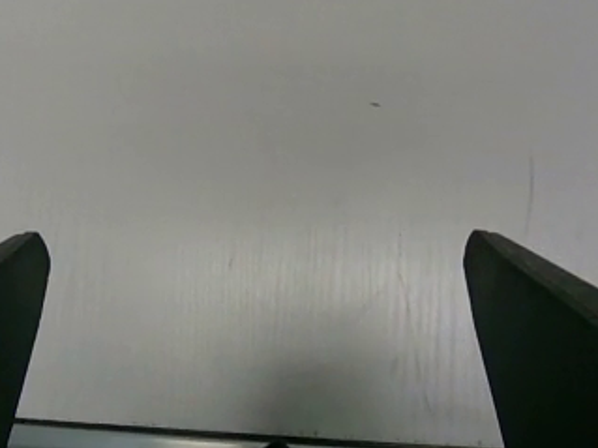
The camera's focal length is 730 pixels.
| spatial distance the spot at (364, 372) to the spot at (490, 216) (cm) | 10.8 |
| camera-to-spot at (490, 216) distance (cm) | 40.4 |
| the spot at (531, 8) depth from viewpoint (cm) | 41.8 |
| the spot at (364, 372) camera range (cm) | 39.5 |
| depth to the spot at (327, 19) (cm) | 42.2 |
